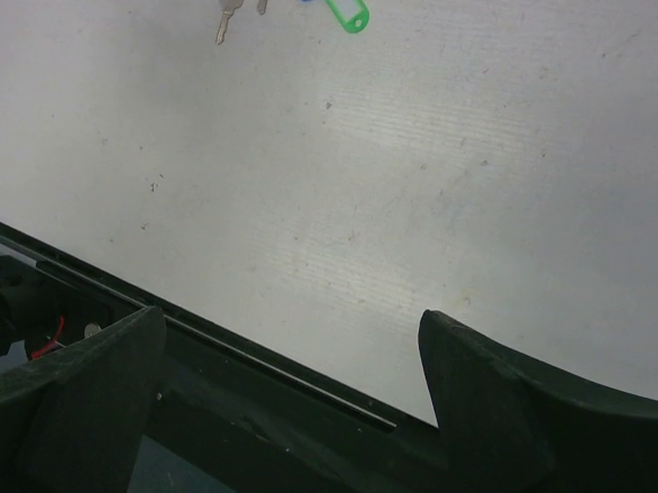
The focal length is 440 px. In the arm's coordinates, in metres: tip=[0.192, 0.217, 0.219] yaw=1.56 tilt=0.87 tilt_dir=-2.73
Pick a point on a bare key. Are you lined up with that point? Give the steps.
Bare key: pixel (226, 16)
Spot straight below the gripper: (417, 260)
Error right in the picture ~ -0.172 m
Error up in the picture ~ 0.212 m
Picture right, in the arm's axes = (cos(yaw), sin(yaw)) = (cos(1.56), sin(1.56)) = (0.011, 1.000)
Picture up, in the arm's axes = (-sin(yaw), cos(yaw)) = (-1.000, 0.011)
Move = error right * picture right + error up * picture up = -0.172 * (0.011, 1.000) + 0.212 * (-1.000, 0.011) = (-0.214, -0.170) m
Goal = tip + move = (0.192, 0.217) + (-0.214, -0.170) = (-0.022, 0.047) m
Distance to move = sqrt((-0.214)**2 + (-0.170)**2) = 0.273 m
Lined up (within 0.02 m)? 0.273 >= 0.02, so no
